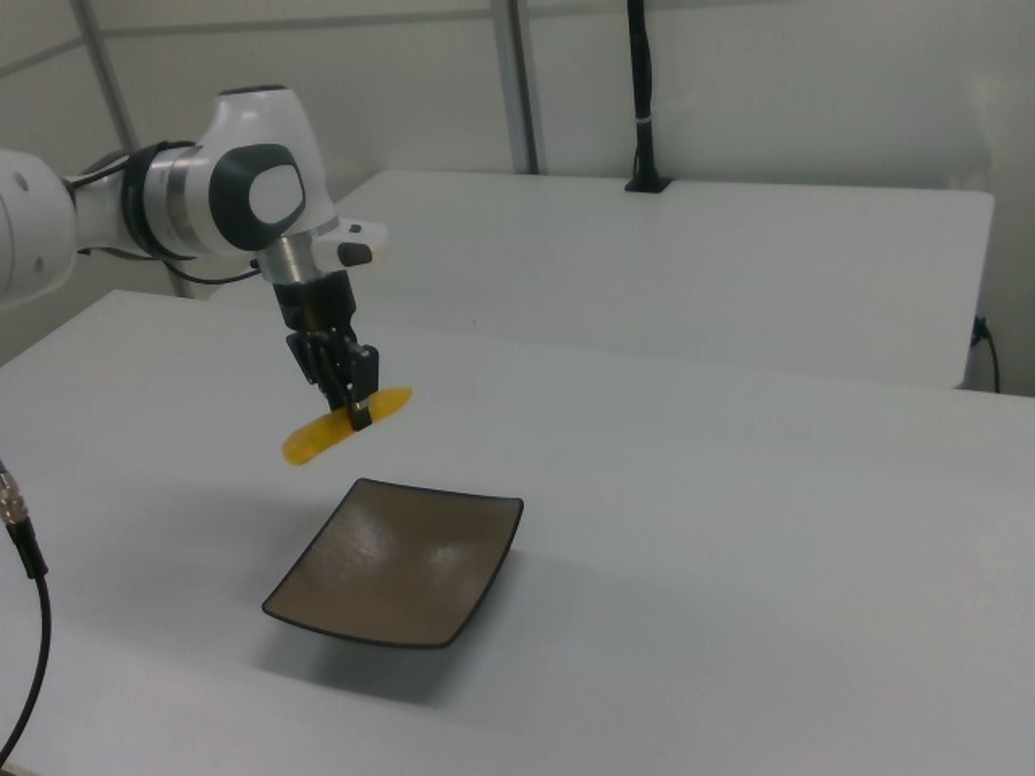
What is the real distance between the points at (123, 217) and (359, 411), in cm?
30.6
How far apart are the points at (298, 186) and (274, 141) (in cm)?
4.5
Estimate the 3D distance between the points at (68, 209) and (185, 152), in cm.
20.9
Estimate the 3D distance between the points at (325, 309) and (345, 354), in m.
0.05
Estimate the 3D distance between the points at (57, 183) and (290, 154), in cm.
26.9
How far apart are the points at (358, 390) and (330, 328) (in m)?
0.07
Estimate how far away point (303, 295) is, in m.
0.96
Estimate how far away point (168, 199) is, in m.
0.84
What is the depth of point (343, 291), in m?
0.99
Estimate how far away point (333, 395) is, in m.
1.07
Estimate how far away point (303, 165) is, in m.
0.91
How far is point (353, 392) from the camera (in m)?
1.01
